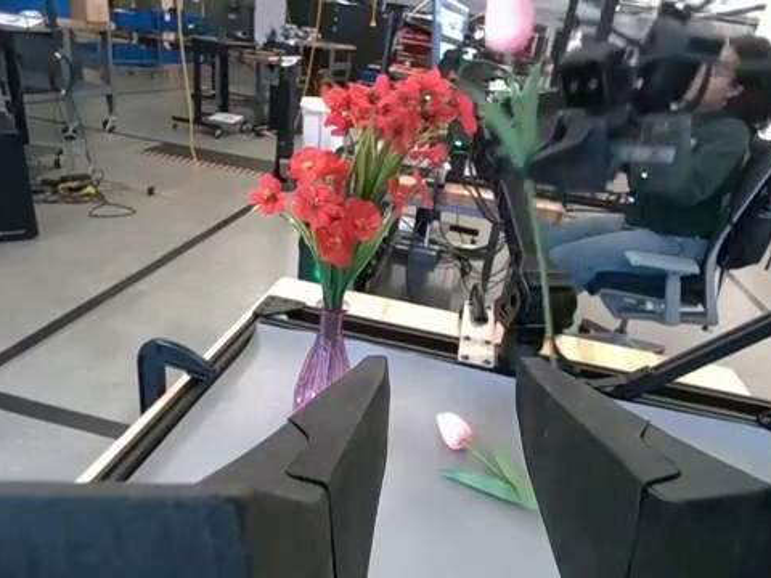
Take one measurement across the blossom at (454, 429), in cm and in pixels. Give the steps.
Physical size ≈ 4.6 cm
Edges: (447, 413), (463, 449)
Apparent size = √((463 - 447)² + (449 - 413)²) = 39 px
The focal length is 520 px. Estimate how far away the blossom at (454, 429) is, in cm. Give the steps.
Depth = focal length · physical size / apparent size = 520 · 4.6 / 39 = 61.3 cm
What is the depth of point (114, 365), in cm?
197.1
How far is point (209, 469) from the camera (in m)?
0.498
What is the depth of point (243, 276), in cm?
278.1
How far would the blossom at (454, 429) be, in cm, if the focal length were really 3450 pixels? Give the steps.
Depth = focal length · physical size / apparent size = 3450 · 4.6 / 39 = 406.9 cm
